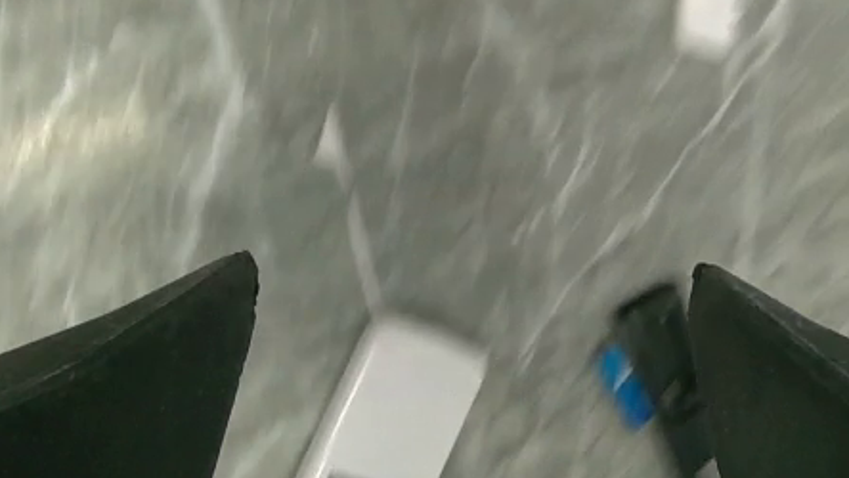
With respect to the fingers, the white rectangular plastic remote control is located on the left.
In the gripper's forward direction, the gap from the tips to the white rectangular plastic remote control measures three centimetres.
